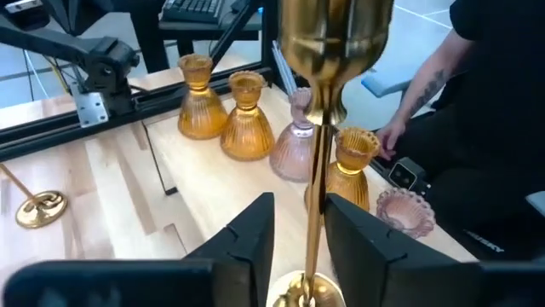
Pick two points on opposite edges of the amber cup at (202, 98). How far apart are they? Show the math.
Actual size ≈ 10.1 cm
Endpoints: (202, 55), (202, 139)
Size in pixels = 139 − 55 = 84 px
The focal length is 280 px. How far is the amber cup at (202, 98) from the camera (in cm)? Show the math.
Distance from the camera = focal length × actual size ÷ size in pixels = 280 × 10.1 ÷ 84 = 33.7 cm
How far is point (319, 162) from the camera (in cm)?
9.7
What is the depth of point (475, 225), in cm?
71.2
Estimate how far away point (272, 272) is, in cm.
23.9
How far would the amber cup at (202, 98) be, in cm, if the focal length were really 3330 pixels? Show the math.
Distance from the camera = focal length × actual size ÷ size in pixels = 3330 × 10.1 ÷ 84 = 400.4 cm
